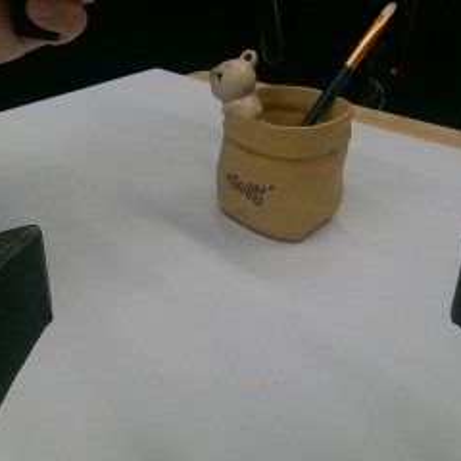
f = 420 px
[request] For a narrow frame that holds only half the photo, right or left, which half should go in so the large makeup brush at 340,81 is excluded?
[reply] left
[request] A caption banner slides in from one edge of the photo. From which edge, top or bottom, must it come to cover the large makeup brush at 340,81 before the bear cup at 281,166?
[reply] top
[request] Relative to the large makeup brush at 340,81, is the camera's pointing error a leftward one?
[reply] yes
